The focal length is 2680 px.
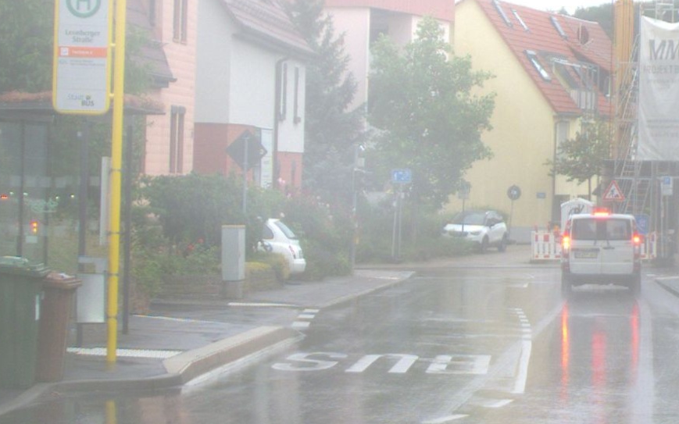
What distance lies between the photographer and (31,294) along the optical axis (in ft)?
74.1

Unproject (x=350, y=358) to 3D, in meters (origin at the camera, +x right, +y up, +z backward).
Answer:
(0.12, -1.60, -29.44)

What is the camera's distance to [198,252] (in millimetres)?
47846

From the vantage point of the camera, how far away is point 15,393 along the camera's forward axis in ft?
72.8

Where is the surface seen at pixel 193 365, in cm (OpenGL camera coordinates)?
(-137, -143, -2521)

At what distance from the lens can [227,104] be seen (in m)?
65.0

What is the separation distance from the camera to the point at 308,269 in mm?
57854

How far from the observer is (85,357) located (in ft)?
76.5

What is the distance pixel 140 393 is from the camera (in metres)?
23.6

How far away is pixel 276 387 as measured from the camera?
50295 millimetres

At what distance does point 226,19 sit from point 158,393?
136 feet

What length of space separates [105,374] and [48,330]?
1114mm

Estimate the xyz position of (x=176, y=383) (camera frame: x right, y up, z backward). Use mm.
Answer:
(-1464, -1529, -24160)

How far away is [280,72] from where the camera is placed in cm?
6939
